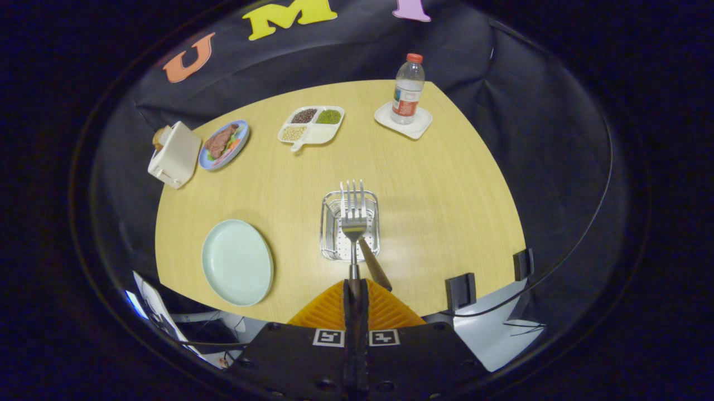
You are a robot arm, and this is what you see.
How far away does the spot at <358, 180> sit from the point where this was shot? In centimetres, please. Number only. 35.7
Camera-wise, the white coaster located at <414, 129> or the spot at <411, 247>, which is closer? spot at <411, 247>
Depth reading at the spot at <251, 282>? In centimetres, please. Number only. 27.4
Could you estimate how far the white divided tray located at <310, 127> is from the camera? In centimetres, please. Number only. 40.6
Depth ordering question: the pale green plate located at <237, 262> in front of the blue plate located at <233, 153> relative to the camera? yes
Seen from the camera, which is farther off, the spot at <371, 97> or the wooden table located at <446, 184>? spot at <371, 97>
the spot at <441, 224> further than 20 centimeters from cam yes
